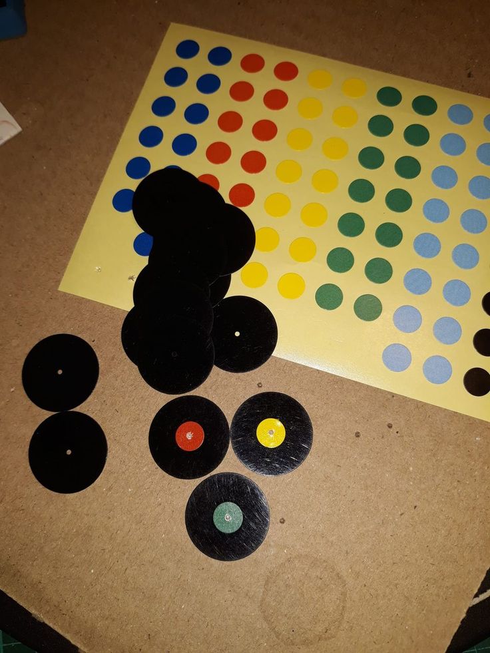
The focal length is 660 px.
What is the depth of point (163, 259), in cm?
19.8
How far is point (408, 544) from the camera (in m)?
0.19
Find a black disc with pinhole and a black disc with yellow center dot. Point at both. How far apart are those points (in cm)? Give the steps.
Black disc with pinhole: at (240, 510), depth ≈ 18.9 cm
Black disc with yellow center dot: at (271, 433), depth ≈ 19.3 cm
Difference across the image ≈ 2.3 cm
Depth difference = 19.3 − 18.9 = 0.4 cm
Total distance = √(difference across the image² + depth difference²) = √(2.3² + 0.4²) = 2.3 cm
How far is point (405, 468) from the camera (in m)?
0.19
